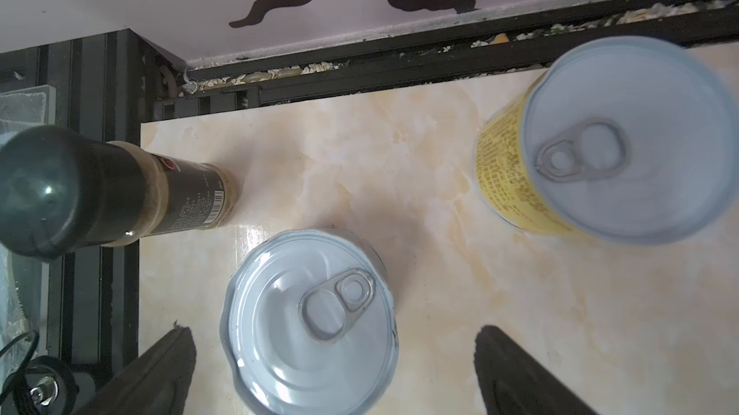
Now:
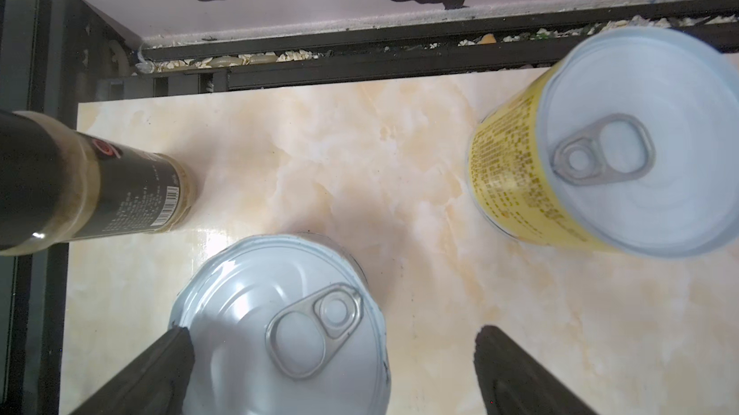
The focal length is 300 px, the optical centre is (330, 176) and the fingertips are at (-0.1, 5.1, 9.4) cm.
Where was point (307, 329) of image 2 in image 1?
[330, 303]
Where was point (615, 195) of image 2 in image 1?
[595, 189]
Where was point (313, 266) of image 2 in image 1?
[335, 254]
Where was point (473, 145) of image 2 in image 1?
[478, 145]
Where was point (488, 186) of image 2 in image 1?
[490, 183]
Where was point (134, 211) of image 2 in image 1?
[191, 212]
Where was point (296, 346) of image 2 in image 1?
[321, 316]
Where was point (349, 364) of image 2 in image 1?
[364, 331]
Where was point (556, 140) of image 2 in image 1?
[539, 143]
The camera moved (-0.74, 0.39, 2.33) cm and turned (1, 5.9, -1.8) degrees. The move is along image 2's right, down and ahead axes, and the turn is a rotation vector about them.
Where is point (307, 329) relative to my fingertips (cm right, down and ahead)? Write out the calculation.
Match in image 1: (330, 303)
Lens distortion: small
With the camera's turn undone = (330, 303) rotated by (-1, -5.9, 1.8) degrees = (295, 309)
Parallax in y = 309 − 329 = -20 px
Pixels from centre = 309 − 176 = 133 px
Depth = (focal length × move down − pixels from centre × move ahead) ÷ parallax = (300 × 0.39 − 133 × 2.33) ÷ (-20) = (117 − 309.89) ÷ (-20) = -192.89 ÷ (-20) = 9.6 cm
Right of the camera ≈ -0.8 cm
Down from the camera ≈ 4.6 cm
From the fingertips = (right, down, depth) − fingertips = (-0.8, 4.6, 9.6) − (-0.1, 5.1, 9.4) = (-0.7, -0.5, 0.2) cm
Would the fingertips close on that exact spot? yes
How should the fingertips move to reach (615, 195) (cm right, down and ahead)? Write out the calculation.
Match in image 1: (595, 189)
Lens distortion: small
With the camera's turn undone = (595, 189) rotated by (-1, -5.9, 1.8) degrees = (544, 200)
Parallax in x = 544 − 615 = -71 px
Pixels from centre = 544 − 330 = 214 px
Depth = (focal length × move right − pixels from centre × move ahead) ÷ parallax = (300 × (-0.74) − 214 × 2.33) ÷ (-71) = (-222 − 498.62) ÷ (-71) = -720.62 ÷ (-71) = 10.1 cm
Right of the camera = (x − centre x) × depth ÷ focal length = (615 − 330) × 10.1 ÷ 300 = 9.6 cm
Down from the camera = (y − centre y) × depth ÷ focal length = (195 − 176) × 10.1 ÷ 300 = 0.6 cm
From the fingertips = (right, down, depth) − fingertips = (9.6, 0.6, 10.1) − (-0.1, 5.1, 9.4) = (9.7, -4.5, 0.7) cm
Would the fingertips close on that exact spot? no
